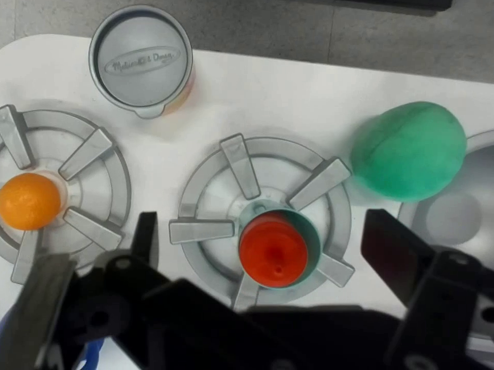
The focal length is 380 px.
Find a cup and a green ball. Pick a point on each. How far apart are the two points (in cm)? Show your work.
Cup: at (312, 238), depth ~ 21.6 cm
Green ball: at (410, 151), depth ~ 23.6 cm
Gap in the image plane ~ 8.5 cm
Depth gap = 23.6 - 21.6 = 2.0 cm
Total distance = sqrt(gap in the image plane**2 + depth gap**2) = sqrt(8.5**2 + 2.0**2) = 8.7 cm
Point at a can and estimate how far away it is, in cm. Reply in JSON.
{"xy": [141, 59], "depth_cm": 25.1}
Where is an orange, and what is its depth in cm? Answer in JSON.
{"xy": [29, 200], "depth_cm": 26.7}
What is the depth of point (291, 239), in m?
0.20
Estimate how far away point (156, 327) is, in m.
0.09
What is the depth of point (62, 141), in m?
0.30
